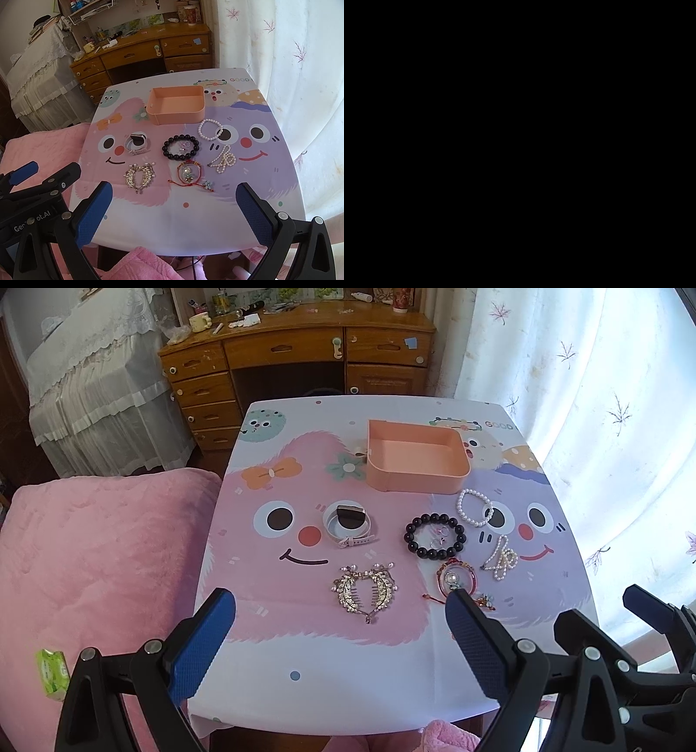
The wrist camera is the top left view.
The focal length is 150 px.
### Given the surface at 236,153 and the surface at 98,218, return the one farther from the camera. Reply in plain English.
The surface at 236,153 sits farther back.

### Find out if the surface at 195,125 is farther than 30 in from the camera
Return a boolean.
false

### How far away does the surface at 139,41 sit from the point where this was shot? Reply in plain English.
Looks like 34.3 in.

